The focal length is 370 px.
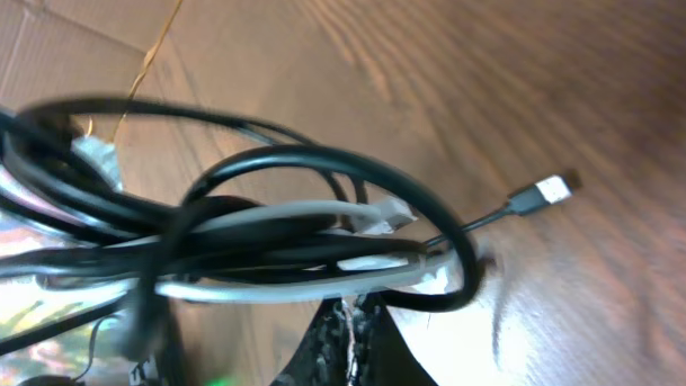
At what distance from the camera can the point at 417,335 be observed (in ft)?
0.811

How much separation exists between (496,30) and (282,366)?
1.044 ft

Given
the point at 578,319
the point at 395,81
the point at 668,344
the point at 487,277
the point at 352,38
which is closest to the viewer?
the point at 668,344

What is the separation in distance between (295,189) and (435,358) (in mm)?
192

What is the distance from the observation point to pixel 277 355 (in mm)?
330

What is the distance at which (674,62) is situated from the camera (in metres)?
0.184

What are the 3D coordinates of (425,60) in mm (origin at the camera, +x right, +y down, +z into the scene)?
(63, -103, 281)

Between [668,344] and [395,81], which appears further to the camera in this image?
[395,81]

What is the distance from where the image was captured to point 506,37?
0.794 feet

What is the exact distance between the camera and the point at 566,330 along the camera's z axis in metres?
0.194

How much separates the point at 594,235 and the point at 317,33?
305 millimetres

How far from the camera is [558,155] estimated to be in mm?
211

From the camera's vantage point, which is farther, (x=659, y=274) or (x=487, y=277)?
(x=487, y=277)

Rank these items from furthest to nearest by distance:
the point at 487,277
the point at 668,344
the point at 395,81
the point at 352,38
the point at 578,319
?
the point at 352,38, the point at 395,81, the point at 487,277, the point at 578,319, the point at 668,344

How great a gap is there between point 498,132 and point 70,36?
0.702 metres

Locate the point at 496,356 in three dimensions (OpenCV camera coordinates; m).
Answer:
(0.089, 0.095, 0.213)

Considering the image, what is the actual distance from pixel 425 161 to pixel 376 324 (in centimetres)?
20.7

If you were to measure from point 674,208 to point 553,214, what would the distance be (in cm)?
5.1

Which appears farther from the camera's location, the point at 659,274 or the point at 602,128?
the point at 602,128

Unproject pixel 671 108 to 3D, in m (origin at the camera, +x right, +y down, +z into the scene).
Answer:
(0.164, -0.042, 0.181)

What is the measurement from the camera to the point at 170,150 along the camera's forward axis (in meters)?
0.554

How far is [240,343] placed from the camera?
0.368m

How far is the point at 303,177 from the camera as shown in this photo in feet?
1.147
